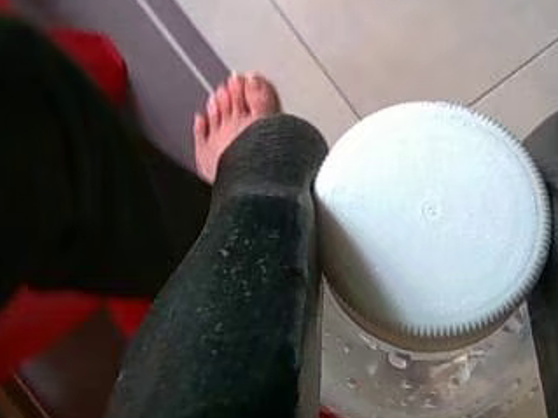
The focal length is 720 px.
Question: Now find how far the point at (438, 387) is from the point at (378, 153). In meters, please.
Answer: about 0.051 m

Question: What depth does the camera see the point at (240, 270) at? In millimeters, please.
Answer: about 66 mm

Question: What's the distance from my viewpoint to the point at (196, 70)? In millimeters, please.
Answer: about 745 mm

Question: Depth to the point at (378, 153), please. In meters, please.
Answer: about 0.084 m

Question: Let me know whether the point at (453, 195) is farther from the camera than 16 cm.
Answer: no

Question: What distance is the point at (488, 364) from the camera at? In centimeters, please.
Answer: about 11.3 cm

